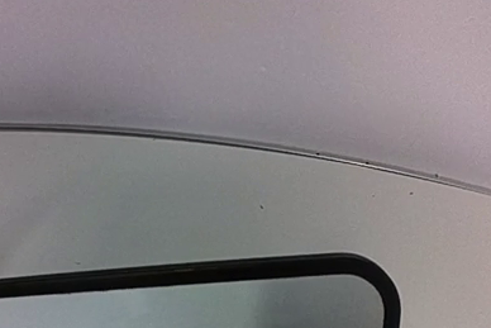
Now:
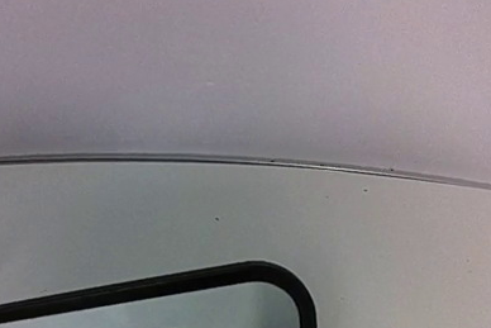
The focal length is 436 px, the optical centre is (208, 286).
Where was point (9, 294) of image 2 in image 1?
[39, 264]
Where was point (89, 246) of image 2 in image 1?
[126, 222]
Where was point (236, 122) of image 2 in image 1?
[285, 111]
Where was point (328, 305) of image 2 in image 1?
hidden
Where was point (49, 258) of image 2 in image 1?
[84, 231]
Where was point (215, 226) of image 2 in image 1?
[259, 213]
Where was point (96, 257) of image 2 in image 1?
[134, 234]
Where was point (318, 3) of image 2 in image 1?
out of view
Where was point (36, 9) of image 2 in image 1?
out of view
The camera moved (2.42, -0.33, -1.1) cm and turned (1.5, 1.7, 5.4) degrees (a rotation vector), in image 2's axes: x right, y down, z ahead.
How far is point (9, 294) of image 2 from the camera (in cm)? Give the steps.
Same point in image 1: (39, 264)
Lens distortion: too large to triangulate
Depth ≈ 42.4 cm
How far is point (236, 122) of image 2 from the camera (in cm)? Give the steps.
Same point in image 1: (285, 111)
Lens distortion: too large to triangulate
Depth ≈ 51.1 cm
